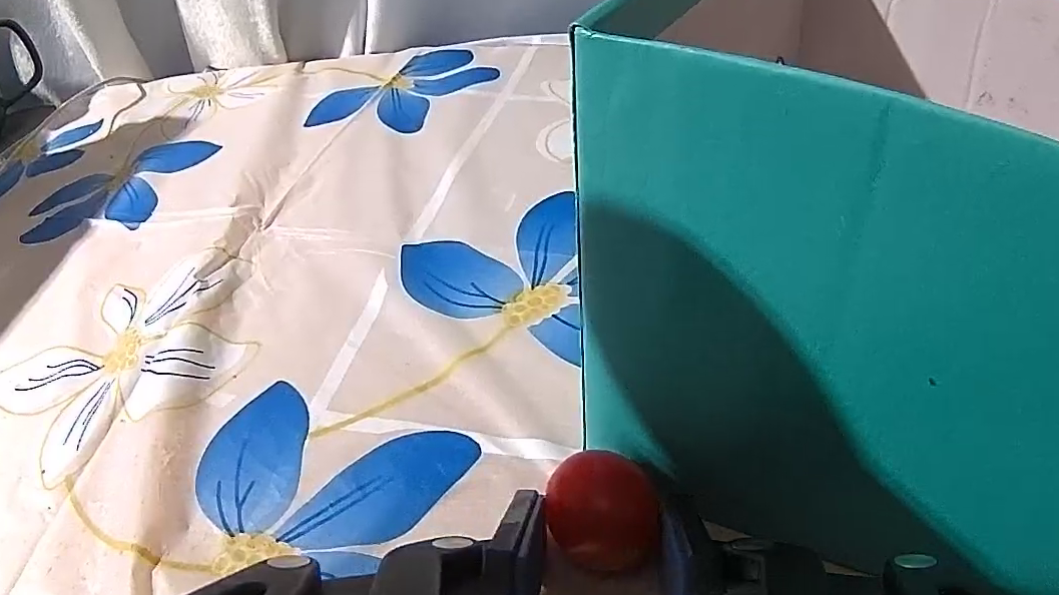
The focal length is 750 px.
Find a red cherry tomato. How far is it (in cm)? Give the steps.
Location: (601, 506)
Endpoints: (601, 451), (601, 571)
Apparent size = 571 - 451 = 120 px
True size ≈ 2.4 cm
Depth = focal length × true size / apparent size = 750 × 2.4 / 120 = 15.0 cm
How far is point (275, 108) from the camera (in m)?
0.363
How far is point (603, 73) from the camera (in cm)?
11.4
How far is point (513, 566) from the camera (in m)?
0.100
